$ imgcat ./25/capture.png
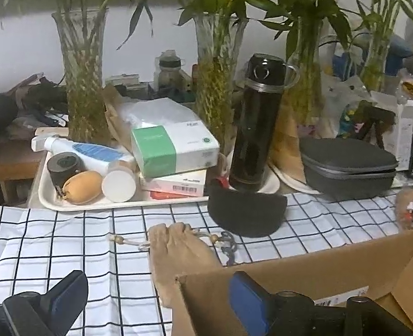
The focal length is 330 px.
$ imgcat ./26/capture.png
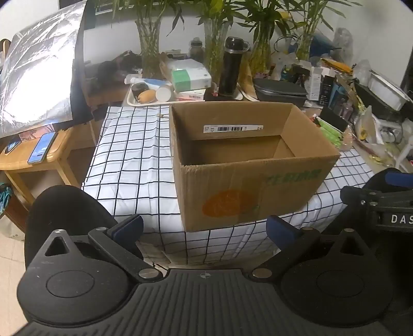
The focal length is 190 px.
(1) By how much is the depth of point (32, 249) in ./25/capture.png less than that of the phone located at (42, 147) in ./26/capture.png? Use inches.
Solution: 2.9 inches
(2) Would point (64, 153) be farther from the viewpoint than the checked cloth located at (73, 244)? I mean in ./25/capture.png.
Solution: Yes
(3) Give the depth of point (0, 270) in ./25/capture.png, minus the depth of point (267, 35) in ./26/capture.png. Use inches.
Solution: -11.2 inches
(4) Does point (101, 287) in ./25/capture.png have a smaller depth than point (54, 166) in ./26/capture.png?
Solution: Yes
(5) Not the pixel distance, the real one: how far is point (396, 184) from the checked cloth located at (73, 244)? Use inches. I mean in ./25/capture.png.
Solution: 27.5 inches
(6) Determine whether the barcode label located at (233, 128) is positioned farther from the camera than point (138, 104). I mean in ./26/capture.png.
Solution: No
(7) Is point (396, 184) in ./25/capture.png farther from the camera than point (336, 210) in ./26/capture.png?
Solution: Yes
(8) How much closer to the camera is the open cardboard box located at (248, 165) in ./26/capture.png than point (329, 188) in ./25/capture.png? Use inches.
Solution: 13.6 inches
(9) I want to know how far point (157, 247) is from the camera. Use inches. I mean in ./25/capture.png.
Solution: 16.9 inches
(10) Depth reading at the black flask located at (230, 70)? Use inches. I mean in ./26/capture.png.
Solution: 23.5 inches
